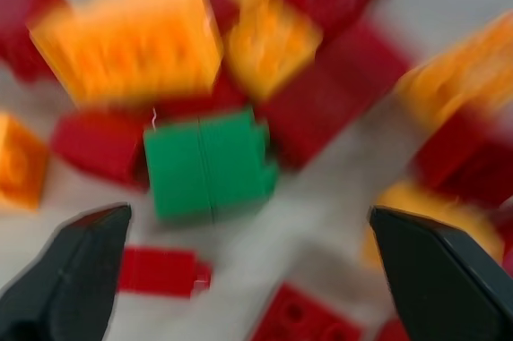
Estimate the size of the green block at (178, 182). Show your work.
Real size ≈ 3.1 cm
Opposite edges: (170, 126), (183, 216)
Size in pixels = √((183 - 170)² + (216 - 126)²) = 91 px
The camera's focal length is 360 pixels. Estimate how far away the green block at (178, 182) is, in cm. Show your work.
Depth = focal length · real size / size in pixels = 360 · 3.1 / 91 = 12.3 cm
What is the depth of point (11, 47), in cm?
14.0
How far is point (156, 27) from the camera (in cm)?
11.6
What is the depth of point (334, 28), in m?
0.143
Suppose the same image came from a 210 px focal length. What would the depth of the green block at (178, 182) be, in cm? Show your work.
Depth = focal length · real size / size in pixels = 210 · 3.1 / 91 = 7.2 cm
